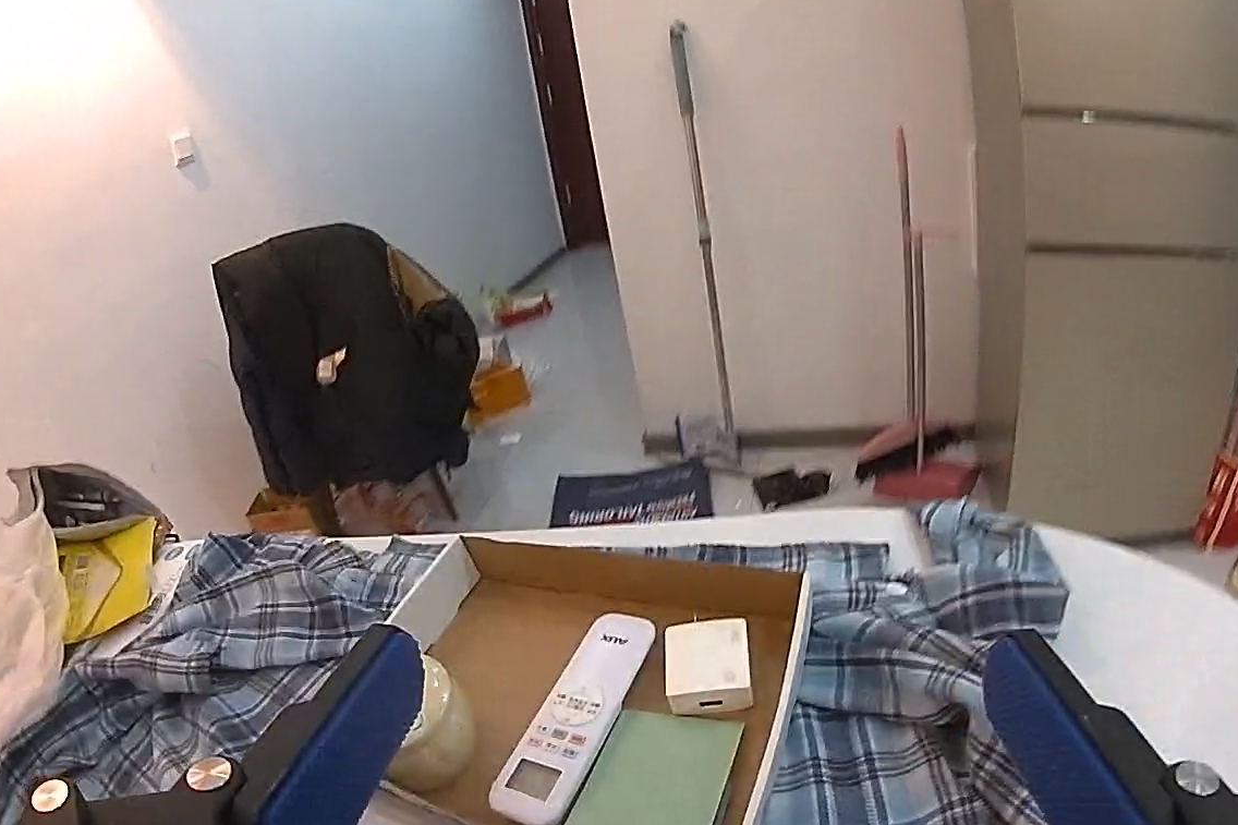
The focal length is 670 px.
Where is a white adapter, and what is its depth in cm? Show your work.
Position in the image: (709, 652)
Edge pixels: (665, 669), (749, 663)
Size in the image = √((749 - 665)² + (669 - 663)²) = 84 px
Physical size ≈ 4.4 cm
Depth = focal length · physical size / size in the image = 670 · 4.4 / 84 = 35.1 cm
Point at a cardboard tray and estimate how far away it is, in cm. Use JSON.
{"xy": [504, 613], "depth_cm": 41.7}
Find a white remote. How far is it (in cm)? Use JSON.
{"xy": [546, 769], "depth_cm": 29.8}
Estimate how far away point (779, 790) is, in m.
0.293
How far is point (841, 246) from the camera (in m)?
1.580
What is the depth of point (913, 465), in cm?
161.1
